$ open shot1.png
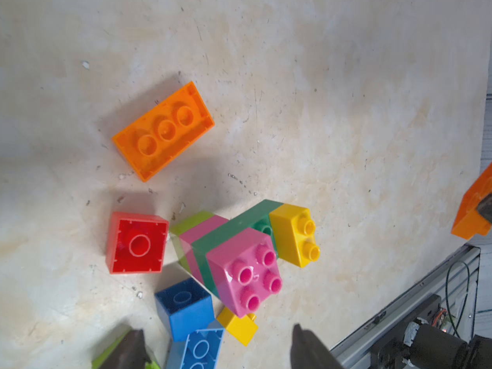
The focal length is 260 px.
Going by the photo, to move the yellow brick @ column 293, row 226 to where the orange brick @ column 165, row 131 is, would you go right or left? Left.
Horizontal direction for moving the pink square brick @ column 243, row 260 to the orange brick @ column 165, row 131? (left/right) Left.
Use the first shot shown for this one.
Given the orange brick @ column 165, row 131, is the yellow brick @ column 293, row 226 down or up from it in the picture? Down.
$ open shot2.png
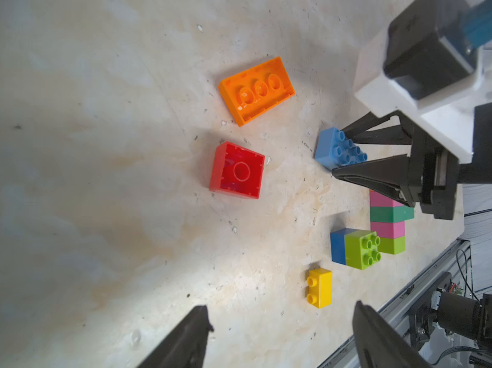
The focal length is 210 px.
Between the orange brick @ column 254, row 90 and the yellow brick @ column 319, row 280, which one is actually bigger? The orange brick.
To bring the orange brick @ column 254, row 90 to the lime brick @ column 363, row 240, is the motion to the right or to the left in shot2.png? Right.
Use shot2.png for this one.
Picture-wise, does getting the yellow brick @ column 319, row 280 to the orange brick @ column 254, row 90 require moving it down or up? Up.
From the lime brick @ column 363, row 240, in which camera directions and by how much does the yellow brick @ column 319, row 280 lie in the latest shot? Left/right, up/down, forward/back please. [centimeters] Left 4.5 centimetres, down 3.4 centimetres, back 0.8 centimetres.
